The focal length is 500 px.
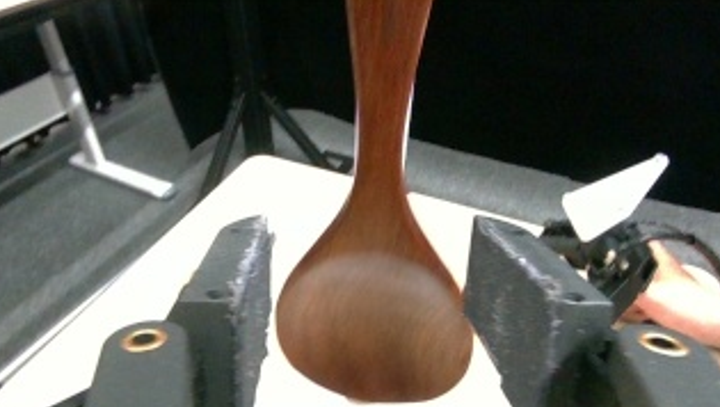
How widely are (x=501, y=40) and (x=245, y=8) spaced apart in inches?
28.00

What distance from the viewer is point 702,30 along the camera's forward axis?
3.908 feet

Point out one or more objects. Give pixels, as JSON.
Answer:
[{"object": "smooth wooden spoon", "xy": [373, 328]}]

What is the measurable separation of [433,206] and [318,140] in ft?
4.373

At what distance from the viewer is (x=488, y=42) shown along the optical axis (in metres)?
1.422

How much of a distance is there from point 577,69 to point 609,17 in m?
0.144

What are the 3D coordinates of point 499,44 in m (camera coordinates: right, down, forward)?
(0.381, -0.437, 1.413)

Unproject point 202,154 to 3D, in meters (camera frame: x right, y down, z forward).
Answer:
(-0.629, -0.195, 1.944)

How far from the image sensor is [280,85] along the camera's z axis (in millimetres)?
1815

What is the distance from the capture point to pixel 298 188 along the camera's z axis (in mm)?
672

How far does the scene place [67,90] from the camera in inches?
63.55

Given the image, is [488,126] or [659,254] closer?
[659,254]

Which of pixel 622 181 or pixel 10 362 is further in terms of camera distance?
pixel 10 362

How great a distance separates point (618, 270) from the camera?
1.395 feet

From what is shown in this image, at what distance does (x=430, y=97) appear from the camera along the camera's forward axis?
1594 millimetres

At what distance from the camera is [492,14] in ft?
4.514

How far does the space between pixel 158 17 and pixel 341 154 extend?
29.96 inches

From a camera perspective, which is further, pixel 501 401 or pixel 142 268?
pixel 142 268
